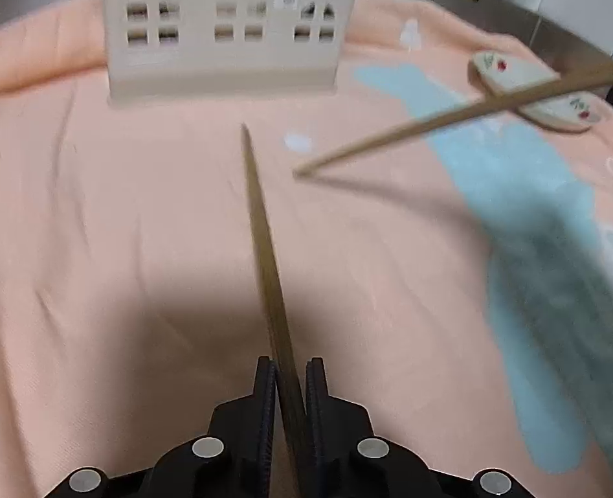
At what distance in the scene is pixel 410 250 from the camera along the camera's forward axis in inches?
7.97

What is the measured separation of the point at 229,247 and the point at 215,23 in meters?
0.171

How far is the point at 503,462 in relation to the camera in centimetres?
12.9

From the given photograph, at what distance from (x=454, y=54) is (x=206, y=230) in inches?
17.48

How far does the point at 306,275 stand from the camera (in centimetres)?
17.8

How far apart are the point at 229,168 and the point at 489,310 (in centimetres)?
16.1

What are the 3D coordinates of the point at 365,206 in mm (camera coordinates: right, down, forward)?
(33, -24, 221)

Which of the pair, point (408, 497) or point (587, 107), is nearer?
point (408, 497)

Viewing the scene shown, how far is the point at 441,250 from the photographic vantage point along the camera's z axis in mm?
208

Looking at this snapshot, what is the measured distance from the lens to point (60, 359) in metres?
0.126

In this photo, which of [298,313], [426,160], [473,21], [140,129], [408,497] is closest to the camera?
[408,497]

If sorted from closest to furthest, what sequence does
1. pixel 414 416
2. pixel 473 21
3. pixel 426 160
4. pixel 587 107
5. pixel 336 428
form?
pixel 336 428 < pixel 414 416 < pixel 426 160 < pixel 587 107 < pixel 473 21

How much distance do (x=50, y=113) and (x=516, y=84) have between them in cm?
53.9

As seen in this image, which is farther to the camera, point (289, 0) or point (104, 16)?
point (289, 0)

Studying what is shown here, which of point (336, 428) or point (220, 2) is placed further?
point (220, 2)

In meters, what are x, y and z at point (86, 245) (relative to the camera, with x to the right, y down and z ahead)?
(-0.102, -0.003, 0.166)

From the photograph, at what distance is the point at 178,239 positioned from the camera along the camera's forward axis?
0.589 feet

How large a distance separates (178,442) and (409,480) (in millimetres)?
83

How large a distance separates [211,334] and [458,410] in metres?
0.104

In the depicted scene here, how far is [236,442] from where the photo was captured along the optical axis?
81 millimetres

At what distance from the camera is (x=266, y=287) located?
0.555 feet

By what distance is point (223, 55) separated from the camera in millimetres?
263

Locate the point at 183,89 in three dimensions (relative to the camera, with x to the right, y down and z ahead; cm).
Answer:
(-9.0, -12.0, 27.1)
